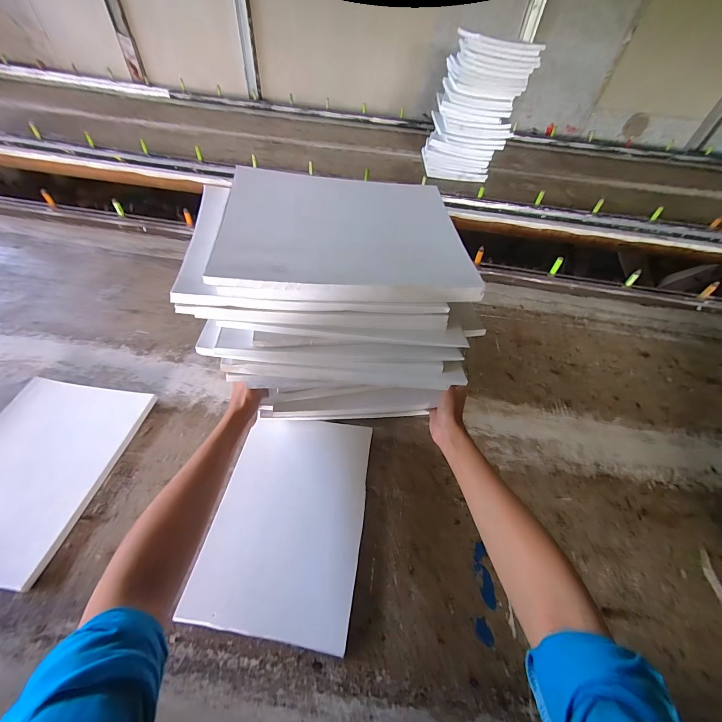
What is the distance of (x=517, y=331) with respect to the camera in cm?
71.4

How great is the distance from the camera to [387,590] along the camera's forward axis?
40.5 cm

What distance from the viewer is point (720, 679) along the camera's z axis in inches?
14.65

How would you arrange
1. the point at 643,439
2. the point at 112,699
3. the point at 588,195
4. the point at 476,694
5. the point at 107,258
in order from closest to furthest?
1. the point at 112,699
2. the point at 476,694
3. the point at 643,439
4. the point at 107,258
5. the point at 588,195

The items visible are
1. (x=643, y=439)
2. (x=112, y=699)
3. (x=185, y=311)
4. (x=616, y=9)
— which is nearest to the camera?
(x=112, y=699)

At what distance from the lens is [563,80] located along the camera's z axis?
1.664 metres

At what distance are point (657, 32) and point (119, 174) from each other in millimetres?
2465

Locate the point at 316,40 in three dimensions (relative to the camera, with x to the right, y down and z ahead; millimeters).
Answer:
(-242, -1735, 1738)

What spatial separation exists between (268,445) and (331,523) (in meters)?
0.146

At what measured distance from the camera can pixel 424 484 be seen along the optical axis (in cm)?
49.2

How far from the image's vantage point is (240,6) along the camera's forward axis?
1638 millimetres

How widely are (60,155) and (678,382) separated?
74.25 inches

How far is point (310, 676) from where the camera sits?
0.352 m

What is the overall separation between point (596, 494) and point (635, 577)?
10.8 cm

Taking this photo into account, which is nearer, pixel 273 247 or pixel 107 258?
pixel 273 247

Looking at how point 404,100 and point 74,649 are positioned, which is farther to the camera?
point 404,100

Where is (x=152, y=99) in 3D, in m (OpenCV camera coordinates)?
(-1.077, -1.354, 1.659)

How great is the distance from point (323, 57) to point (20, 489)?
7.574 ft

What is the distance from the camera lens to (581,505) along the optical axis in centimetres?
48.6

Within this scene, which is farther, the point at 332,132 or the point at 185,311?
the point at 332,132

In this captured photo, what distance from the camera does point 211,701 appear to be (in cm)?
33.6

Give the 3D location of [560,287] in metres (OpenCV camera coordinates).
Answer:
(0.499, -0.185, 0.803)

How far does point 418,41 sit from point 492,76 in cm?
97.9
